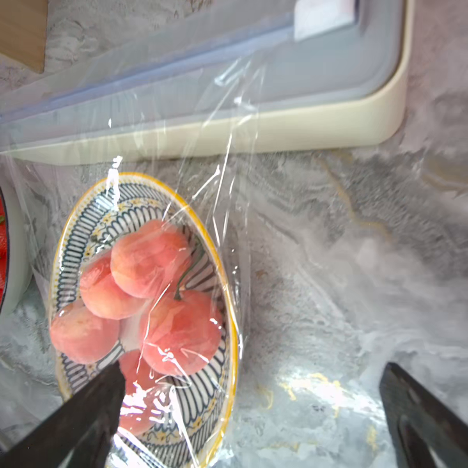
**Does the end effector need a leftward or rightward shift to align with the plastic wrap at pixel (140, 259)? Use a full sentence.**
Relative to the end effector, the plastic wrap at pixel (140, 259) falls on the left.

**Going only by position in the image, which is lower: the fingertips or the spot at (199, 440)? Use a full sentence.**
In the image, the spot at (199, 440) appears lower than the fingertips.

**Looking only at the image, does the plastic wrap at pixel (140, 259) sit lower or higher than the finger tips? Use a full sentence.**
The plastic wrap at pixel (140, 259) is higher in the image.

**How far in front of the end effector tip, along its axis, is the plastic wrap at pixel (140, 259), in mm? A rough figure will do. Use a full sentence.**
Ignoring sideways offset, the plastic wrap at pixel (140, 259) is ahead of the fingertips along the gripper's axis by 76 millimetres.

